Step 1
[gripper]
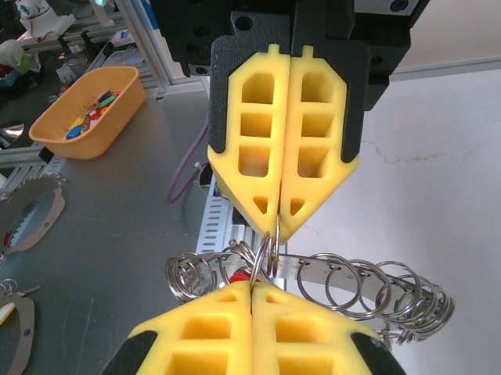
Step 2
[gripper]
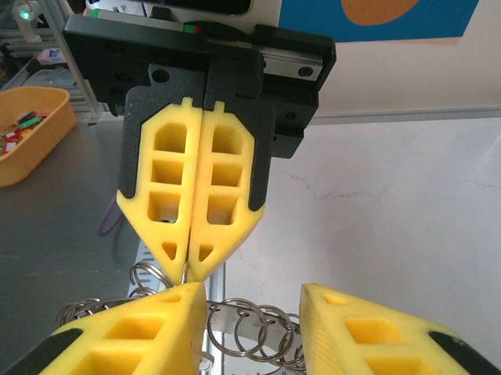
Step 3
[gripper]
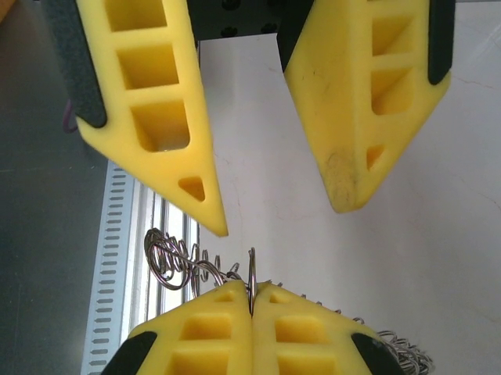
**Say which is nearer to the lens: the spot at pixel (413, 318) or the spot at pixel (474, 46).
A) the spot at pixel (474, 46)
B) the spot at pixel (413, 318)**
B)

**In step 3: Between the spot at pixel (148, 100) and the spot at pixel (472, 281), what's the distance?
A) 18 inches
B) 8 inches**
A)

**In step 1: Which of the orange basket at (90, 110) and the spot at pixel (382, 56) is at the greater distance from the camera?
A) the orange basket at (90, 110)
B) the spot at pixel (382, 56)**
A)

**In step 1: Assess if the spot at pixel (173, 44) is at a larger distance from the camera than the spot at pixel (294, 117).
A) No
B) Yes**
B)

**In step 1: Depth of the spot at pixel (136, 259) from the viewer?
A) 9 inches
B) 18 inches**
B)

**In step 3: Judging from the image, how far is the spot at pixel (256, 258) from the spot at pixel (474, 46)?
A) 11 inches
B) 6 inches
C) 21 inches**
C)

